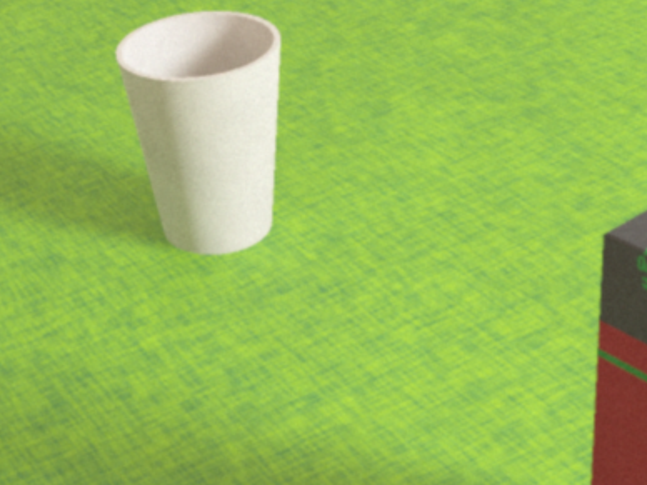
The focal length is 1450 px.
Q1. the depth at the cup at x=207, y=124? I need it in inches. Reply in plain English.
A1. Its depth is about 28.3 inches.

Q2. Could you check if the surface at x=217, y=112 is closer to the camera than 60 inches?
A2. Yes.

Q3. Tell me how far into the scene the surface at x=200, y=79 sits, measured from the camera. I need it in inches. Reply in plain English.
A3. Estimated at 27.7 inches.

